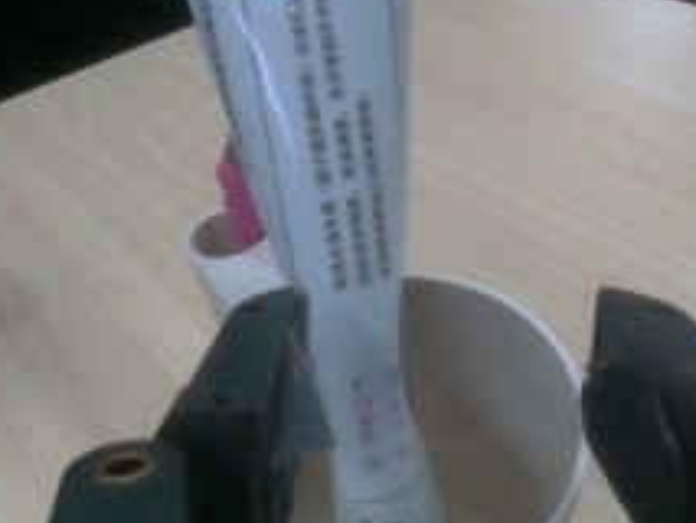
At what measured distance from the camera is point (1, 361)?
0.983 feet

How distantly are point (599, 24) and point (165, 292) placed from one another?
32.3cm

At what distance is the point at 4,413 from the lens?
0.910 ft

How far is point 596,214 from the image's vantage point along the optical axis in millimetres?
315

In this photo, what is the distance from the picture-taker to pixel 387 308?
12.6 cm

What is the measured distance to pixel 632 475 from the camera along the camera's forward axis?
0.084m

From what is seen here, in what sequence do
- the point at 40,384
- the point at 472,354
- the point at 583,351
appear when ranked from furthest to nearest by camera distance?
the point at 40,384 → the point at 583,351 → the point at 472,354

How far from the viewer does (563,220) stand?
1.034 feet

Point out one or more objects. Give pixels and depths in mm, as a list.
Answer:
- toothpaste tube [325, 148]: 117 mm

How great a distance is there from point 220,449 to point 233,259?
0.102 metres

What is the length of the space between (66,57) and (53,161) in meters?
0.262

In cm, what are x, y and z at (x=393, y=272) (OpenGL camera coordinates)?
(0.8, -0.2, -12.5)

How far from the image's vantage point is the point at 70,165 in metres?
0.411

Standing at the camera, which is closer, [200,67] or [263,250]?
[263,250]

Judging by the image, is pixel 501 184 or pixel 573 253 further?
pixel 501 184

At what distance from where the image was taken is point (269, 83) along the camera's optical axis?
11.5 centimetres

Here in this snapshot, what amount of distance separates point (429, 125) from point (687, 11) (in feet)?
0.671

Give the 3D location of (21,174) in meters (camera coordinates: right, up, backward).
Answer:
(-0.183, 0.048, -0.410)
